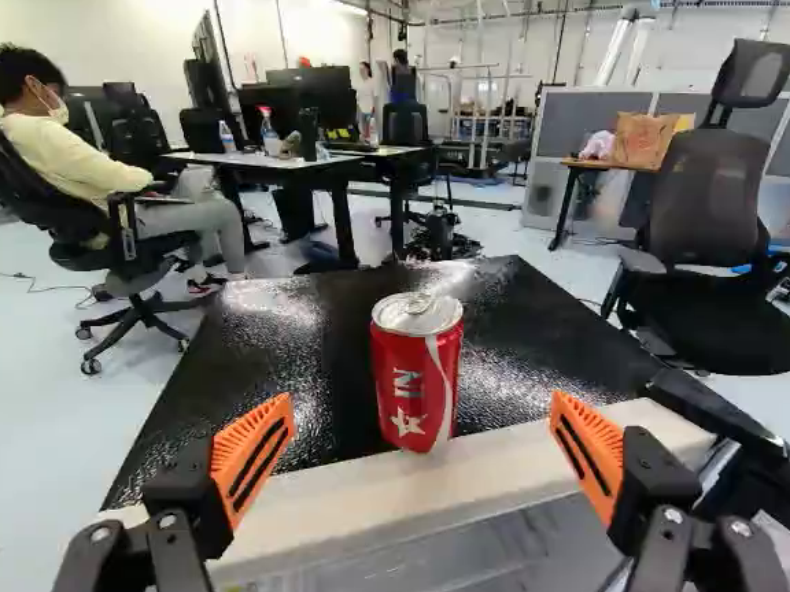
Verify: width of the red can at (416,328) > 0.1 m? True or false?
false

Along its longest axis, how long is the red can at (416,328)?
0.107 m

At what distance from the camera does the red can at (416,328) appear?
0.181 m

